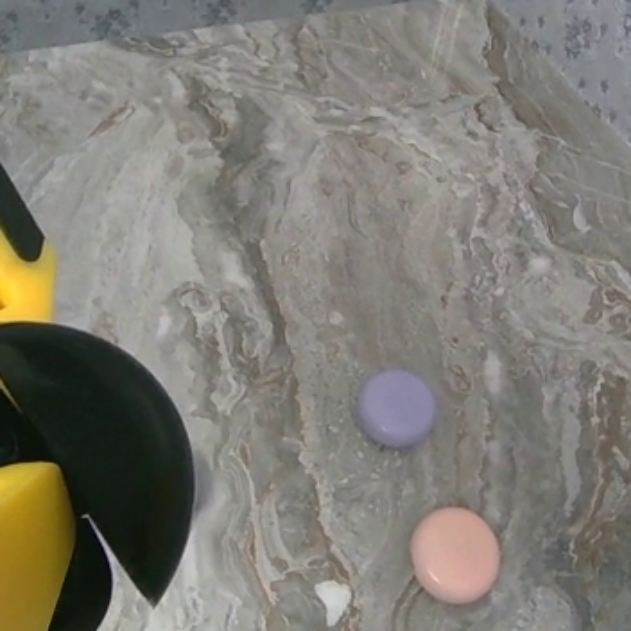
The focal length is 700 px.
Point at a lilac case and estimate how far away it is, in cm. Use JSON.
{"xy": [397, 406], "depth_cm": 43.1}
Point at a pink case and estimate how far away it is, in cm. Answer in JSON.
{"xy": [454, 553], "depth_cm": 37.8}
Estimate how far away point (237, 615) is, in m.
0.359
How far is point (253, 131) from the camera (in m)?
0.599
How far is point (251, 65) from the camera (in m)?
0.659
